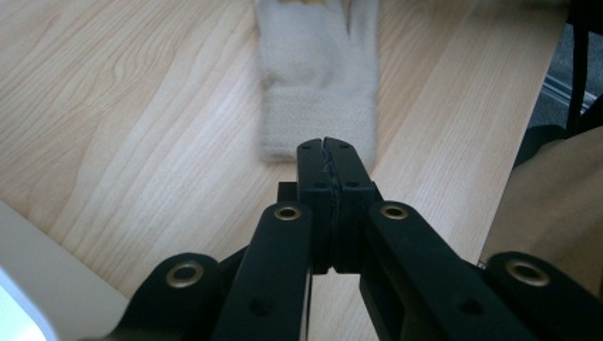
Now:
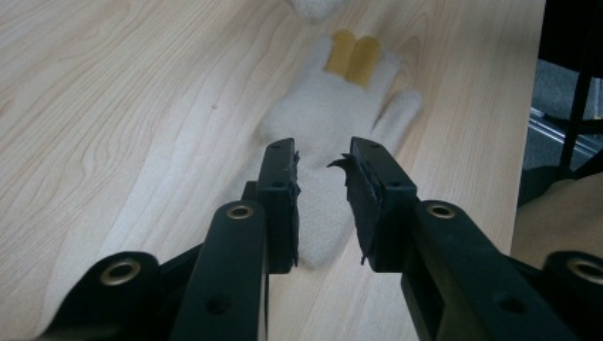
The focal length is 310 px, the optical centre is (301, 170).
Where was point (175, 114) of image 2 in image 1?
[197, 35]
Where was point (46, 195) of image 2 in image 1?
[83, 93]
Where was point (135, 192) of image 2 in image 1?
[157, 97]
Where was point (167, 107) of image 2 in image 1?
[190, 28]
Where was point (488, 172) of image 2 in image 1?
[496, 109]
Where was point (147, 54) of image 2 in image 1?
out of view
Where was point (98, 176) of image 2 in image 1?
[127, 82]
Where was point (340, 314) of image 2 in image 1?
hidden
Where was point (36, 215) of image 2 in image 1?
[74, 108]
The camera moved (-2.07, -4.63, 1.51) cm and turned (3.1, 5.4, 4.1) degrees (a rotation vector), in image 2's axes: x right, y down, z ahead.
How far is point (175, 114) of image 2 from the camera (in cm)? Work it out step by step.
In image 1: (197, 35)
Lens distortion: small
With the camera's turn undone = (197, 35) rotated by (-3.1, -5.4, -4.1) degrees = (157, 59)
Parallax in y = 59 − 114 = -55 px
Pixels from centre = 59 − 170 = -111 px
Depth = (focal length × move down − pixels from centre × move ahead) ÷ parallax = (310 × (-4.63) − (-111) × 1.51) ÷ (-55) = (-1435.3 − (-167.61)) ÷ (-55) = -1267.69 ÷ (-55) = 23.0 cm
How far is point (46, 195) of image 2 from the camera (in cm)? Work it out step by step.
In image 1: (83, 93)
Lens distortion: small
With the camera's turn undone = (83, 93) rotated by (-3.1, -5.4, -4.1) degrees = (34, 123)
Parallax in y = 123 − 195 = -72 px
Pixels from centre = 123 − 170 = -47 px
Depth = (focal length × move down − pixels from centre × move ahead) ÷ parallax = (310 × (-4.63) − (-47) × 1.51) ÷ (-72) = (-1435.3 − (-70.97)) ÷ (-72) = -1364.33 ÷ (-72) = 18.9 cm
